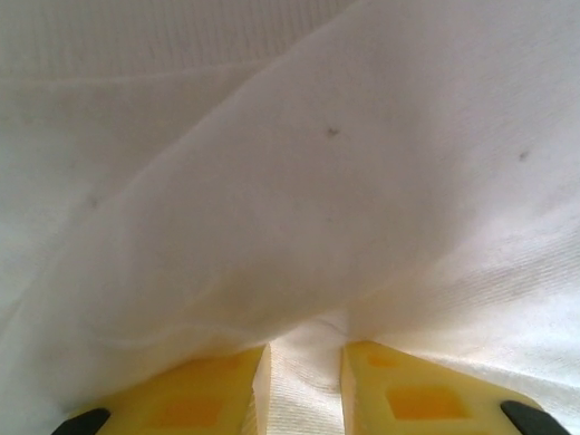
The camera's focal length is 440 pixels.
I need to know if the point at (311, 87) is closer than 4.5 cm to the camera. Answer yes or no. no
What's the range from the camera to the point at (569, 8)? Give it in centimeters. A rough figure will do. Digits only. 7
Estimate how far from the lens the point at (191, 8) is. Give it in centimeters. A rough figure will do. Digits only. 7
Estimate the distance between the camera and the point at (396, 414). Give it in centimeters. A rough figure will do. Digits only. 6
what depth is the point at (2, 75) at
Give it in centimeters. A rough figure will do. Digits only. 7
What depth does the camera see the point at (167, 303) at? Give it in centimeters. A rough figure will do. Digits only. 8
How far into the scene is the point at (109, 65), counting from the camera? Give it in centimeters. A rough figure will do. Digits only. 7
